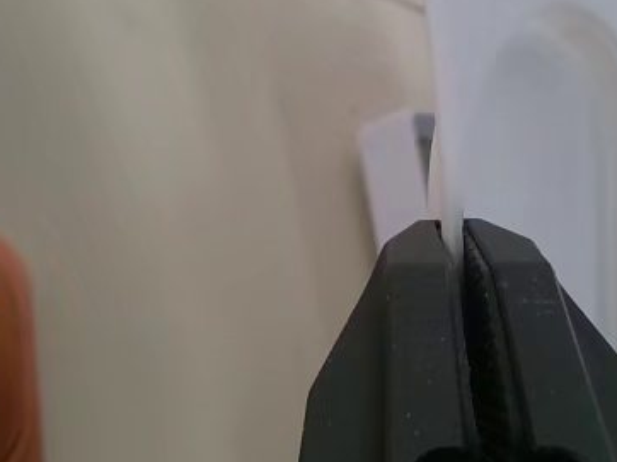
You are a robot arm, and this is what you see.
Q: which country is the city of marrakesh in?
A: morocco
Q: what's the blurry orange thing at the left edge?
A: it's a rounded orange object that's mostly out of frame, too blurry to say exactly what it is.
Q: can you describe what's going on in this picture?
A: a dark gripper comes in from the lower right with its jaws around the thin edge of a smooth white item. behind it is a blurry beige surface with a small white and grey blocky object on it. part of something orange shows at the left edge.
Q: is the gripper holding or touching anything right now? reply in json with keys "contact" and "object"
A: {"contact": true, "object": "thin edge of a white, smooth-looking item"}
Q: Guess how far the spot at pixel (x=563, y=11) is from the lens. (in mm)
A: 129mm
